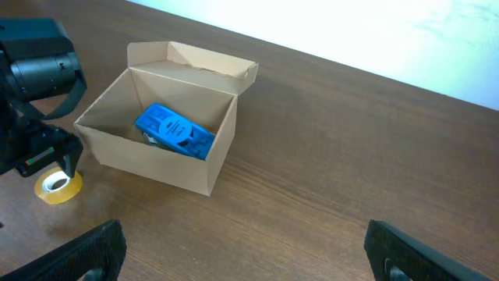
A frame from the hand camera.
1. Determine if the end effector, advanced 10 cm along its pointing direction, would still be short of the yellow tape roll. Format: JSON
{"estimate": true}
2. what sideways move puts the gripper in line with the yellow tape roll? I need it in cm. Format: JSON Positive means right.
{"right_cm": -27.8}
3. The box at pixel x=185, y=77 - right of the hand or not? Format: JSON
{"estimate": false}
